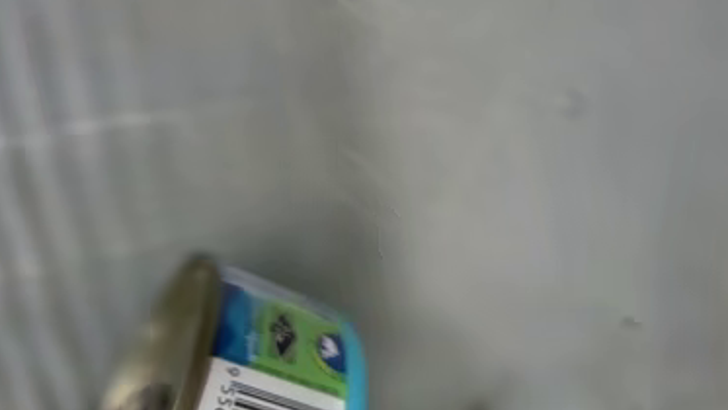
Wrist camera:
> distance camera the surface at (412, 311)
17.5 cm
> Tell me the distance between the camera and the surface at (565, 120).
17.2 cm
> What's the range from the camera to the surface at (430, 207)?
17.3 cm
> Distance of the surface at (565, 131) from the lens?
17.3 cm
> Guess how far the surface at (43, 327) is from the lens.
17.0 cm
